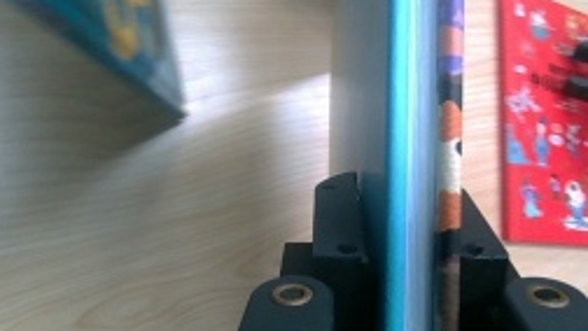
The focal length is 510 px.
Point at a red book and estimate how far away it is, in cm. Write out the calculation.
Pixel: (561, 131)
Edges: (559, 4), (564, 244)
Size in pixels = sqrt((564 - 559)^2 + (244 - 4)^2) = 240 px
Physical size: about 24.4 cm
Distance = focal length * physical size / size in pixels = 510 * 24.4 / 240 = 51.9 cm
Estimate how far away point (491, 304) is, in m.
0.081
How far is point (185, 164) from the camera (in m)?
0.325
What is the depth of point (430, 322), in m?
0.073
